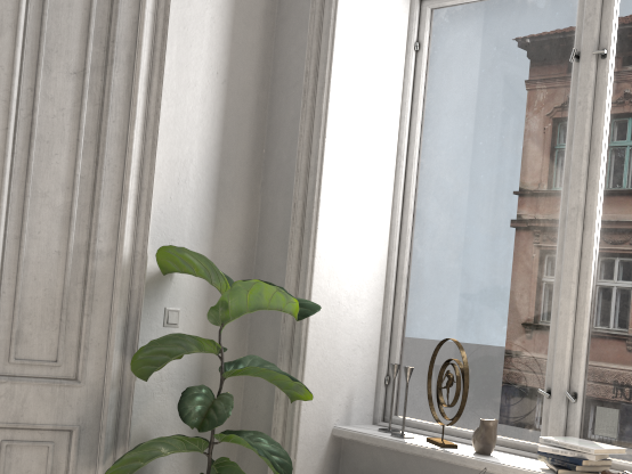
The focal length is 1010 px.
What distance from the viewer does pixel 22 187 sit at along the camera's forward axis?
3.81m

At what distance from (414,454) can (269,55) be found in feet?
5.98

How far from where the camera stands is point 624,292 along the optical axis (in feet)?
12.4

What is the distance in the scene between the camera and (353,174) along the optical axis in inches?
171

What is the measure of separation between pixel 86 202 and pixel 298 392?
111cm

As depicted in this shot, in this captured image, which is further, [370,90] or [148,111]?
[370,90]

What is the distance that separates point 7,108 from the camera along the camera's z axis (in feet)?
12.4

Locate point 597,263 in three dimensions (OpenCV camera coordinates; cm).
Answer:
(105, 10, 386)

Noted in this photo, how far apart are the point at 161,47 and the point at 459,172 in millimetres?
1353

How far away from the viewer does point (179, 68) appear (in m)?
4.11

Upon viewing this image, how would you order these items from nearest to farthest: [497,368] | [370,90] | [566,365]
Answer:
[566,365] < [497,368] < [370,90]

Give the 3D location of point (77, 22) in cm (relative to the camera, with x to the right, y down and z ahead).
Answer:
(-93, -83, 390)

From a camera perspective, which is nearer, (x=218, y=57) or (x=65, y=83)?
(x=65, y=83)

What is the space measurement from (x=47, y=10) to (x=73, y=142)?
0.51m

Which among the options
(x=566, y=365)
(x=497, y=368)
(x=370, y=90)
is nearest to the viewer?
(x=566, y=365)

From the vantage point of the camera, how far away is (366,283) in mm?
4416

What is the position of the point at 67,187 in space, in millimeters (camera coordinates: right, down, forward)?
(-961, -192, 3876)

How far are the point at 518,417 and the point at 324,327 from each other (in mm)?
858

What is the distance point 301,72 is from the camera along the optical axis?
14.3ft

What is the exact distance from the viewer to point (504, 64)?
13.9 feet

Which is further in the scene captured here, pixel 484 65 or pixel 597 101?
pixel 484 65

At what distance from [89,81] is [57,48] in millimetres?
172

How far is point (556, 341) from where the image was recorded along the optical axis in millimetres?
3898
